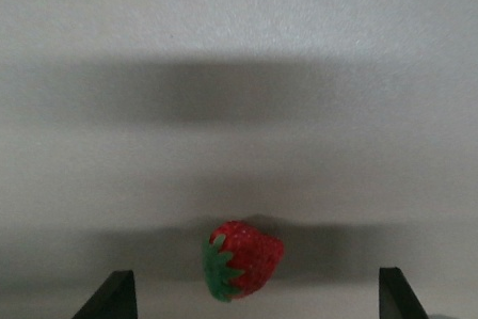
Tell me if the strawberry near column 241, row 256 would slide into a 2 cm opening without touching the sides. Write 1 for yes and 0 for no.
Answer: 0
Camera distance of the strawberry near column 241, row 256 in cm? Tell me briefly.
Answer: The distance between the lens and the strawberry near column 241, row 256 is 17.2 cm.
